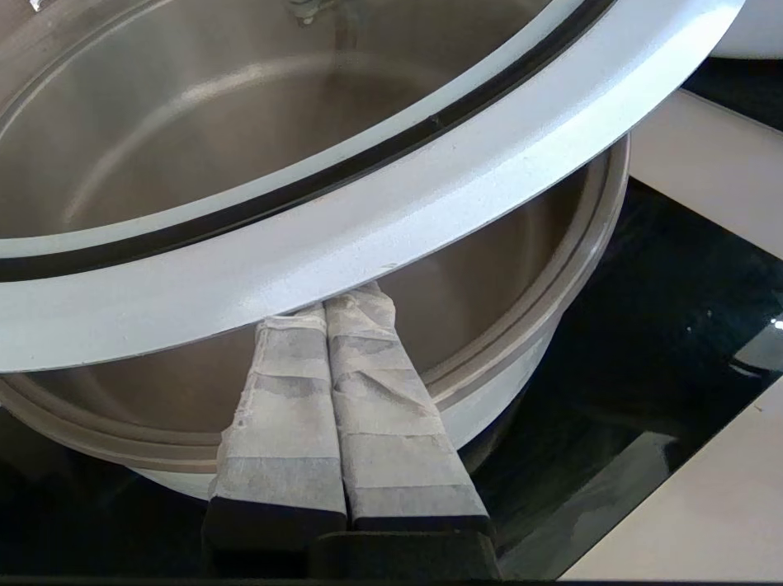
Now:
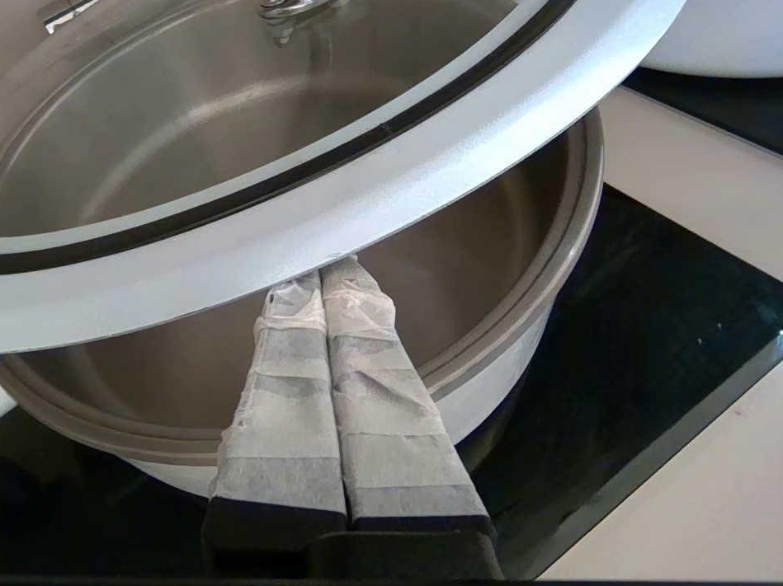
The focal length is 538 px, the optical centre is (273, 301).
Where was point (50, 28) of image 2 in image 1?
[35, 3]
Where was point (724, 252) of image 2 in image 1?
[743, 242]
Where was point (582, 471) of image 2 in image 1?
[596, 472]
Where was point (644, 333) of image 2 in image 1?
[660, 327]
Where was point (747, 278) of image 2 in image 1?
[766, 269]
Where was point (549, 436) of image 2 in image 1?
[562, 435]
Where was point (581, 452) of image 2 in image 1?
[595, 452]
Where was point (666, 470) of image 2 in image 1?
[684, 470]
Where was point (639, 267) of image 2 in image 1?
[654, 258]
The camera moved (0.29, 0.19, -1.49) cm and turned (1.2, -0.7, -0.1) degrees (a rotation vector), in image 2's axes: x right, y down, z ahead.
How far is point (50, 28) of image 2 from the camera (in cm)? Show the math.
In image 1: (35, 3)
Lens distortion: small
Corrected for the turn = (35, 3) rotated by (-1.2, 0.7, 0.1) degrees = (46, 19)
Disparity in y = 19 - 28 = -9 px, too small to triangulate
Depth: about 38.6 cm
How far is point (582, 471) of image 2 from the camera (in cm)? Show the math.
In image 1: (596, 472)
Lens distortion: small
Corrected for the turn = (596, 472) rotated by (-1.2, 0.7, 0.1) degrees = (607, 486)
Disparity in x = 607 - 582 = 25 px
Pixels from centre = 607 - 273 = 334 px
Depth = (focal length * move right - pixels from centre * move ahead) / disparity = (538 * 0.29 - 334 * (-1.49)) / 25 = (156.02 - (-497.66)) / 25 = 653.68 / 25 = 26.1 cm
